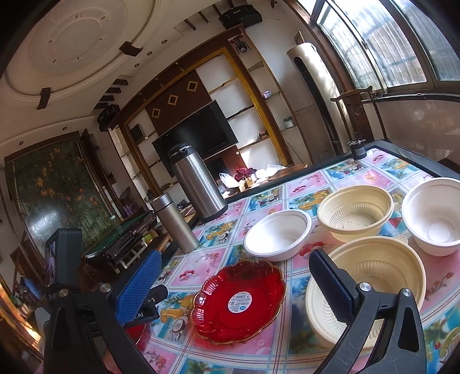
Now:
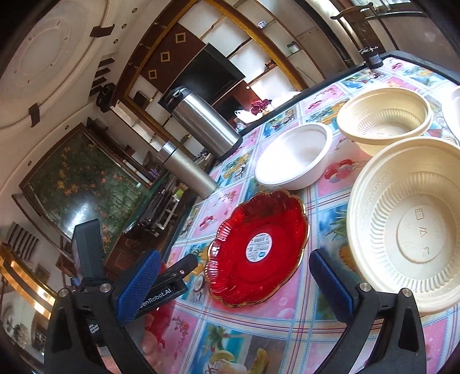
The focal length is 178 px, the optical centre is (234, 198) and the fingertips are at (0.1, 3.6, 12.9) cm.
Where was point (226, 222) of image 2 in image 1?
[211, 279]
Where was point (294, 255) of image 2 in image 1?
[271, 309]
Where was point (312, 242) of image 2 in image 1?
[286, 301]
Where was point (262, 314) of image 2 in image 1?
[243, 352]
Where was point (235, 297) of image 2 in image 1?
[219, 337]
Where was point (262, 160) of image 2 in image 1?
[251, 233]
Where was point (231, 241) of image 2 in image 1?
[215, 294]
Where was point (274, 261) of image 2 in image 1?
[253, 314]
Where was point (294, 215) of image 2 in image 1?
[273, 280]
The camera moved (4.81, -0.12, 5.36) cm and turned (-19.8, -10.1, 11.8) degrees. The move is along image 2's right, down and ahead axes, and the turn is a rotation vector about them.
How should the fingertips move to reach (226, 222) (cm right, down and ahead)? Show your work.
In image 1: (211, 279)
Lens distortion: small
With the camera's turn undone = (211, 279) rotated by (19.8, 10.1, -11.8) degrees = (253, 212)
Disparity in x = 253 − 226 = 27 px
Pixels from centre = 253 − 234 = 19 px
Depth = (focal length × move right − pixels from centre × move ahead) / disparity = (178 × 4.81 − 19 × 5.36) / 27 = (856.18 − 101.84) / 27 = 754.34 / 27 = 27.9 cm
Right of the camera ≈ -1.4 cm
Down from the camera ≈ 3.9 cm
From the fingertips = (right, down, depth) − fingertips = (-1.4, 3.9, 27.9) − (0.1, 3.6, 12.9) = (-1.5, 0.3, 15.0) cm
Between the fingers? no
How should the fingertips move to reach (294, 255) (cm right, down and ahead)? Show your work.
In image 1: (271, 309)
Lens distortion: too large to triangulate
Depth ≈ 18.1 cm
Right of the camera ≈ 6.6 cm
Down from the camera ≈ 6.3 cm
From the fingertips = (right, down, depth) − fingertips = (6.6, 6.3, 18.1) − (0.1, 3.6, 12.9) = (6.5, 2.7, 5.2) cm
Between the fingers? no
